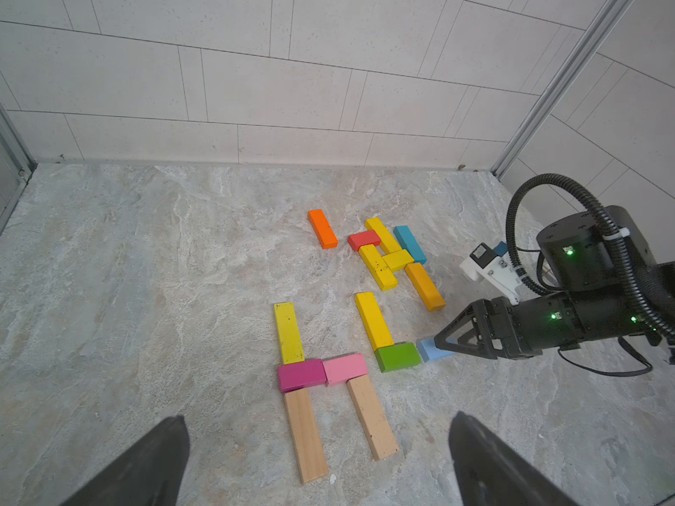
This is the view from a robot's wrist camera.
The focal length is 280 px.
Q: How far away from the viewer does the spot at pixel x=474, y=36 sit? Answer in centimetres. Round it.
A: Approx. 61 cm.
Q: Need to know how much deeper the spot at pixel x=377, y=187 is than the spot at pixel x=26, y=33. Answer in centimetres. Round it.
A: Approx. 29 cm.
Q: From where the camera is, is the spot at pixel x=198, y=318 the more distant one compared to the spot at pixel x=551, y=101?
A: No.
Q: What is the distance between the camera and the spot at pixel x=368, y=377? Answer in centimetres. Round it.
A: Approx. 37 cm.
